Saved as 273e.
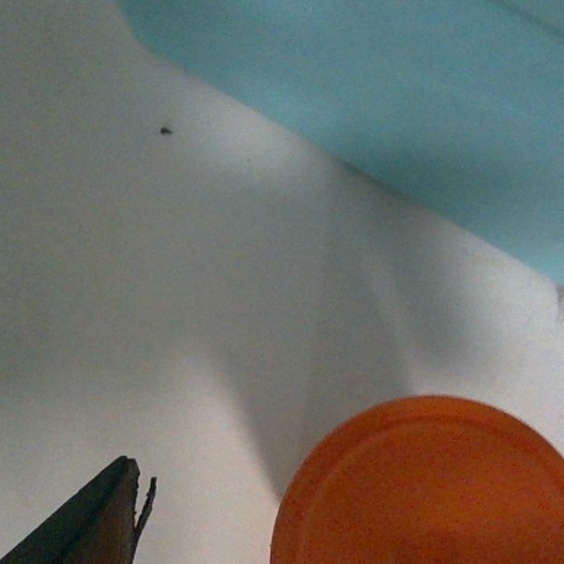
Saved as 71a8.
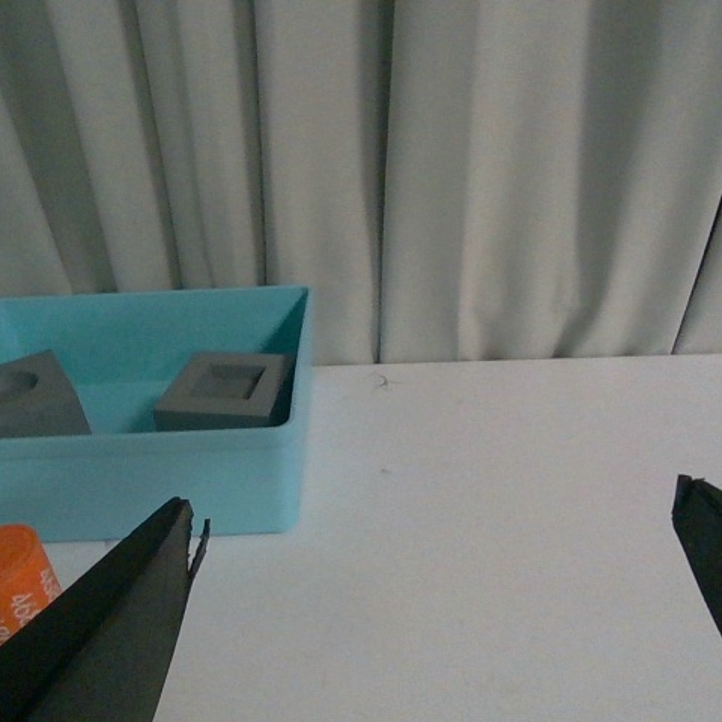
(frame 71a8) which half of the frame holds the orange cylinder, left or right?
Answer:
Left.
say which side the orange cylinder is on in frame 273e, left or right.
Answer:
Right.
